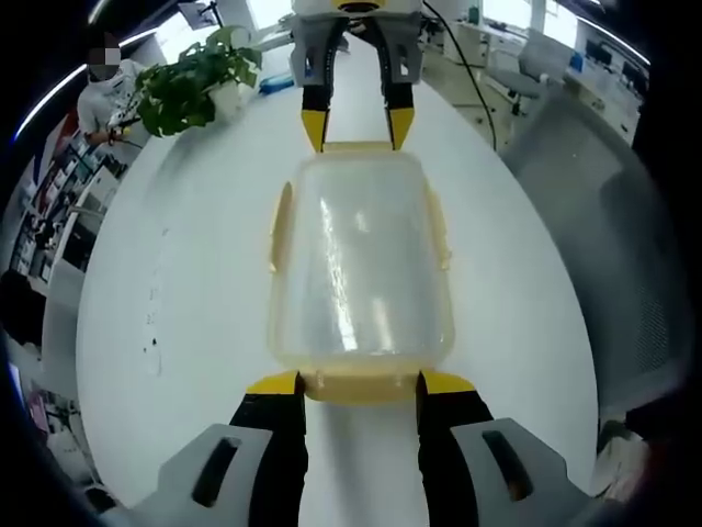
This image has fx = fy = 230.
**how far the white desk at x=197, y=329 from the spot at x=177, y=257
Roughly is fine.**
14 centimetres.

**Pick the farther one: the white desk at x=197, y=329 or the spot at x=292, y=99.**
The spot at x=292, y=99.

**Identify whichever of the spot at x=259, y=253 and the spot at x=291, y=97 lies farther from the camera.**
The spot at x=291, y=97.

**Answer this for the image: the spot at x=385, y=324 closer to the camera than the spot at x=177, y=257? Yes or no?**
Yes.

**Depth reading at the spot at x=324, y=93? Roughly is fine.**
15 centimetres.

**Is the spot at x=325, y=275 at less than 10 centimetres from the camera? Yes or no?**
No.

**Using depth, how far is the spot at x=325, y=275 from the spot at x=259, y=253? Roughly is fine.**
12 centimetres.

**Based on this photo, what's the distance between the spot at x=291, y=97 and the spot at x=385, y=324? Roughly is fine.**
59 centimetres.

